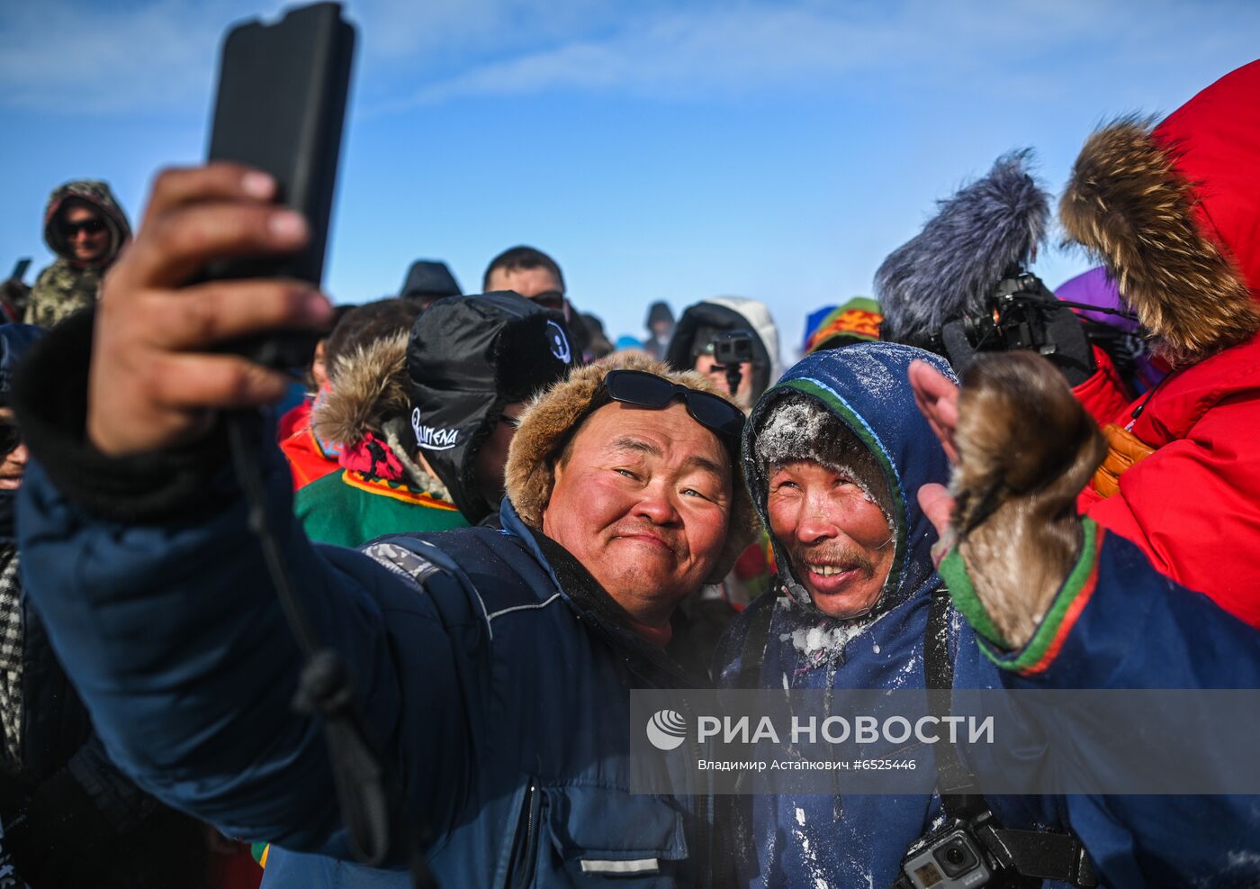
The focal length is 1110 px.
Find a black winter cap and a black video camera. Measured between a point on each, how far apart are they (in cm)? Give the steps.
Black winter cap: pixel (478, 378), depth ≈ 128.0 cm
Black video camera: pixel (1020, 328), depth ≈ 124.0 cm
Offset in the image plane ≈ 61.2 cm
Depth offset = 128.0 − 124.0 = 4.0 cm
Total distance = √(offset in the image plane² + depth offset²) = √(61.2² + 4.0²) = 61.3 cm
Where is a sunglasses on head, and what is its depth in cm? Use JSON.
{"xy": [670, 391], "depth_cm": 118.1}
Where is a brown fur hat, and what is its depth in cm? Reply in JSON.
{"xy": [564, 419], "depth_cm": 117.3}
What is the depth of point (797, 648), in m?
1.066
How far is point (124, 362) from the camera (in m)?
0.596
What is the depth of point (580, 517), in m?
1.100
